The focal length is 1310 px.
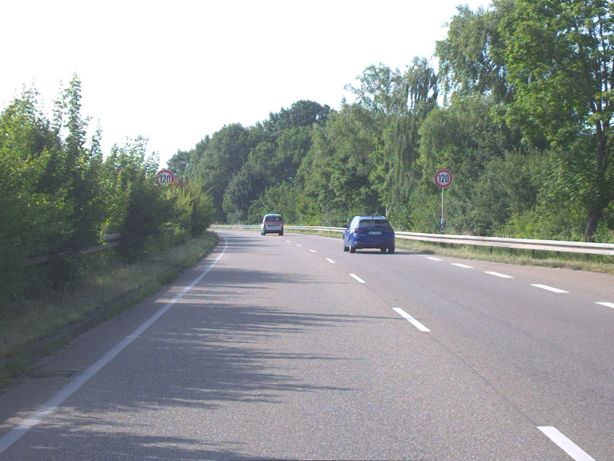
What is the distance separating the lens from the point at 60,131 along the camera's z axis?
20.4 m

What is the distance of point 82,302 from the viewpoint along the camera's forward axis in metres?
18.6

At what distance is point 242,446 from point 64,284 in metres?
11.3

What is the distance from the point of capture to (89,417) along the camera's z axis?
9894mm

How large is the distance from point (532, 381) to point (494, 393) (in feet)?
2.61

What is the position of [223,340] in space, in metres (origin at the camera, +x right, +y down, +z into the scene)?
(-1.00, 1.31, 15.70)

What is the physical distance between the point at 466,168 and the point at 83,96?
40.2m

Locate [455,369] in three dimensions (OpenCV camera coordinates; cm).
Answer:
(146, 136, 1298)

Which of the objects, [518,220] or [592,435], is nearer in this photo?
[592,435]

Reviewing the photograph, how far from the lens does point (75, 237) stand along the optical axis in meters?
18.7

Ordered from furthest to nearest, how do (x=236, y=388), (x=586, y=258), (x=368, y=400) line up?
(x=586, y=258), (x=236, y=388), (x=368, y=400)

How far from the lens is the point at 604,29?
3808 cm

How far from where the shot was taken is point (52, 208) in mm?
17975

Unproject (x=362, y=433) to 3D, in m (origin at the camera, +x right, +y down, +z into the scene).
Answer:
(0.40, 1.43, 9.33)

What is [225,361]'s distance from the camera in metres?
13.6

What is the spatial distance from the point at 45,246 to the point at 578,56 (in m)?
23.4

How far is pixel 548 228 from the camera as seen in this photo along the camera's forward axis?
145ft

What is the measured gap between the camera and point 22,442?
8782 millimetres

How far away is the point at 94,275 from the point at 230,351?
9.07m

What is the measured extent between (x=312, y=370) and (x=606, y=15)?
27171 millimetres

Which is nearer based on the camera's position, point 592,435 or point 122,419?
point 592,435

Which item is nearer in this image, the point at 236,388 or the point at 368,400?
the point at 368,400

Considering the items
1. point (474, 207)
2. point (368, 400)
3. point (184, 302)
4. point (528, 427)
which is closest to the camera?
point (528, 427)
